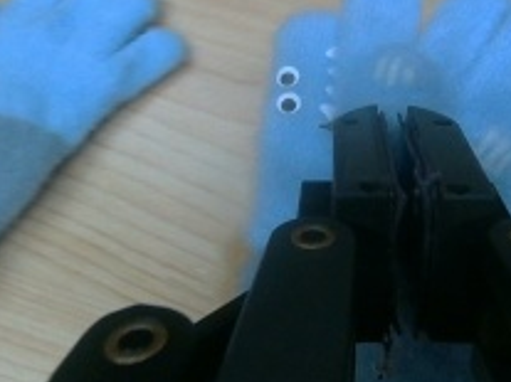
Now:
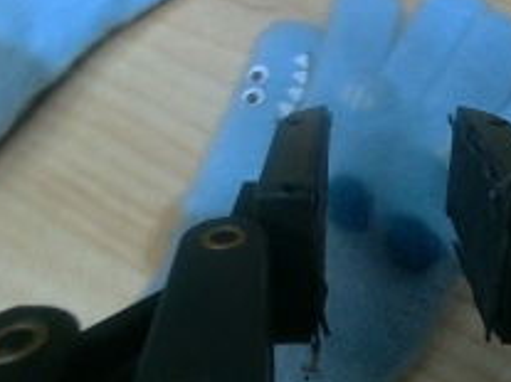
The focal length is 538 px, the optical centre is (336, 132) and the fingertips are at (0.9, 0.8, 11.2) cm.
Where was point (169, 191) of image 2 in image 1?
[182, 244]
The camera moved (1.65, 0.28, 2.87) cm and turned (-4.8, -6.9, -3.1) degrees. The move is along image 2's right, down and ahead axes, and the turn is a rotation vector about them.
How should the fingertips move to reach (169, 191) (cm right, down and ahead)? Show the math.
In image 1: (182, 244)
Lens distortion: small
With the camera's turn undone = (182, 244) rotated by (4.8, 6.9, 3.1) degrees = (247, 189)
Disparity in x = 247 - 169 = 78 px
Pixels from centre = 247 - 336 = -89 px
Depth = (focal length · move right - pixels from centre · move ahead) / disparity = (538 · 1.65 - (-89) · 2.87) / 78 = (887.7 - (-255.43)) / 78 = 1143.13 / 78 = 14.7 cm
Right of the camera = (x - centre x) · depth / focal length = (169 - 336) · 14.7 / 538 = -4.6 cm
Down from the camera = (y - centre y) · depth / focal length = (191 - 132) · 14.7 / 538 = 1.6 cm
From the fingertips = (right, down, depth) - fingertips = (-4.6, 1.6, 14.7) - (0.9, 0.8, 11.2) = (-5.5, 0.8, 3.5) cm
Between the fingers? no
